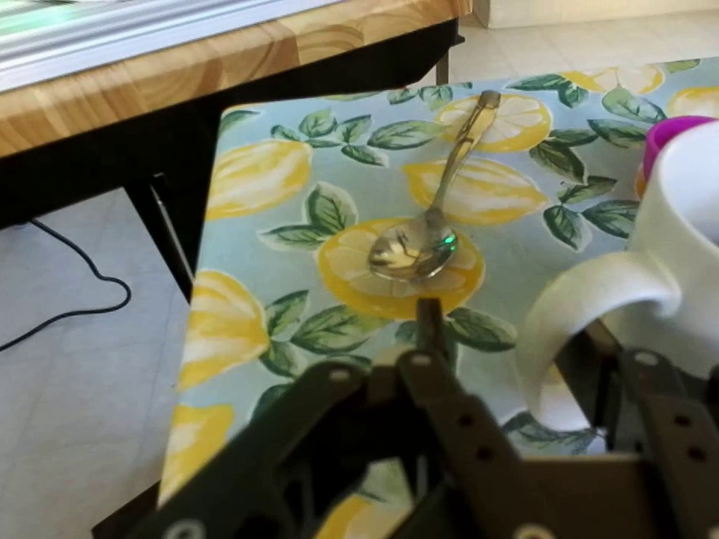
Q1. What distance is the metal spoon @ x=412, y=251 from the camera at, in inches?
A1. 9.5in

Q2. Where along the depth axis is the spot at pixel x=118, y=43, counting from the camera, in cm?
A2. 44.1cm

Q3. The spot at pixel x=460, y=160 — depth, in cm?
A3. 31.8cm

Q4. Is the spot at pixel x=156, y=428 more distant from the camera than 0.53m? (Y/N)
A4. Y

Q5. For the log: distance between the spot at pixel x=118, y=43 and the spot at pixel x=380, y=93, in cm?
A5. 21.2cm

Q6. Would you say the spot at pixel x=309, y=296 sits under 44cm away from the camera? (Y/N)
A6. Y

